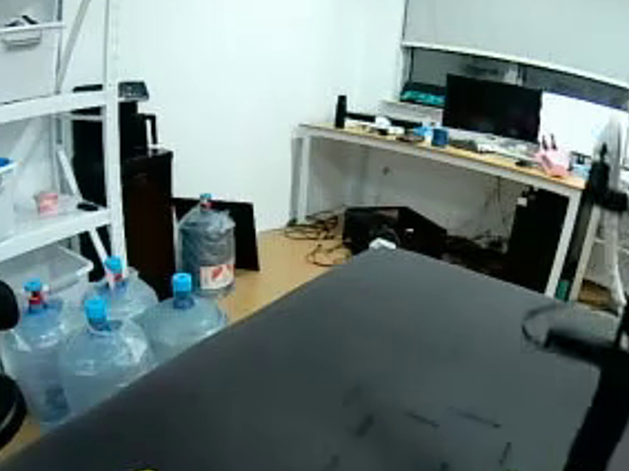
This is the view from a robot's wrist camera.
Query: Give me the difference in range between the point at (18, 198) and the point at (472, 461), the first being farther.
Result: Around 124.0 cm, I think.
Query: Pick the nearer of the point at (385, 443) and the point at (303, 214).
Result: That's the point at (385, 443).
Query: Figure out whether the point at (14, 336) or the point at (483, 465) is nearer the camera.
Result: The point at (483, 465), by the look of it.
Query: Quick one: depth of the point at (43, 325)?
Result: Around 116.0 cm.
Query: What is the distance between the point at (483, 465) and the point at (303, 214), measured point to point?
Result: Best guess: 278.1 cm.
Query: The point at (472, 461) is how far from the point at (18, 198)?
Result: 184.3 cm or so.
